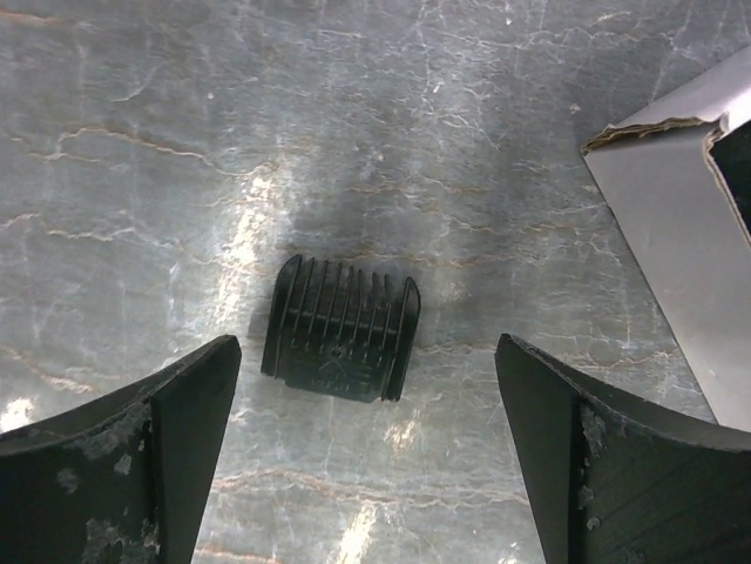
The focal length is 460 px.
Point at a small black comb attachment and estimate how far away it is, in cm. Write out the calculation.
Location: (340, 337)
Opposite edges: (270, 316), (411, 344)
Apparent span = sqrt((411 - 270)^2 + (344 - 316)^2) = 144 px
True span: about 4.8 cm
Distance = focal length * true span / apparent span = 460 * 4.8 / 144 = 15.3 cm
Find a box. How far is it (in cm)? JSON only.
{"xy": [671, 167], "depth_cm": 10.5}
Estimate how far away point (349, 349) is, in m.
0.15
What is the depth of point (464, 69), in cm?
14.3
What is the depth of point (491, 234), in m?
0.15
